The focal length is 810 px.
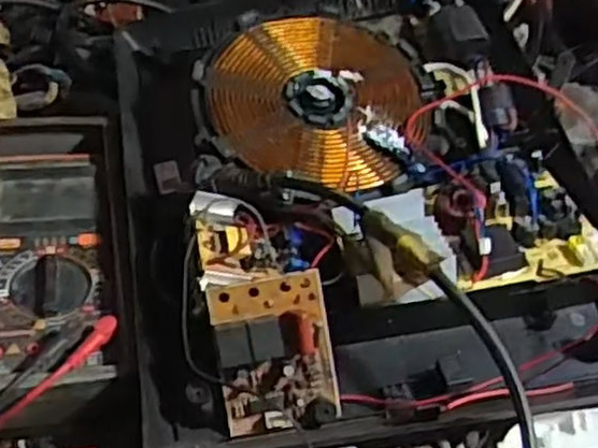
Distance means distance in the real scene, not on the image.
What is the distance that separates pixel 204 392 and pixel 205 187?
114mm

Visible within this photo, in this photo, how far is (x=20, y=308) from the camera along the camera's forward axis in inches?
18.01

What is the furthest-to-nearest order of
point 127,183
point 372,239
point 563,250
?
point 127,183 → point 563,250 → point 372,239

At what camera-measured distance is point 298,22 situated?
566mm

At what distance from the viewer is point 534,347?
0.463 meters

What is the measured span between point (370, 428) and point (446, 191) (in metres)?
0.158

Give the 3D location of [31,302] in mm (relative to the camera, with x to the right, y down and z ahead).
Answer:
(-152, 45, 461)

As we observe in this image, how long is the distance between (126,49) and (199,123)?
0.438 ft

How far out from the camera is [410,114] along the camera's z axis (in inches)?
21.15

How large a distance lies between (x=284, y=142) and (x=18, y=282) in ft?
0.590

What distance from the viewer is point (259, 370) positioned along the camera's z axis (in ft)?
1.357

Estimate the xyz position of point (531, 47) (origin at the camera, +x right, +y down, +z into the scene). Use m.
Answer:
(0.208, -0.158, 0.722)

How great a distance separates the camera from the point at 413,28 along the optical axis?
0.614 m

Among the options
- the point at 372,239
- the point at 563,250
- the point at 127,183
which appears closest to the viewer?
the point at 372,239

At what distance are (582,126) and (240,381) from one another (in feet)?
1.130

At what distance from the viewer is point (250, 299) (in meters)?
0.411

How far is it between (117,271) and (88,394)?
7.4 centimetres

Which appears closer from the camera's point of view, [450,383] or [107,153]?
[450,383]

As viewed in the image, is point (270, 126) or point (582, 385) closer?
point (582, 385)

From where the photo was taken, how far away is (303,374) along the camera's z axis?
1.365 ft

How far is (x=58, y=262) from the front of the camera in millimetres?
482

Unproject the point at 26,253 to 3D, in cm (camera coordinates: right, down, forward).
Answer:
(-16.3, 1.7, 48.5)

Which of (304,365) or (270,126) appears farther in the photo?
(270,126)
